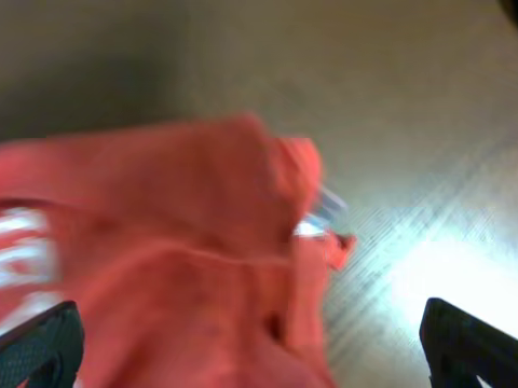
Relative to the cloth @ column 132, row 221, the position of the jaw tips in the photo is lower.
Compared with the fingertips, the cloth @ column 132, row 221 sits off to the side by 55 mm to the left.
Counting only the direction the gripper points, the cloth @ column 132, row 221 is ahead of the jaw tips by 67 mm.
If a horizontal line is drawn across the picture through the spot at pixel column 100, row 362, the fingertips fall above it.
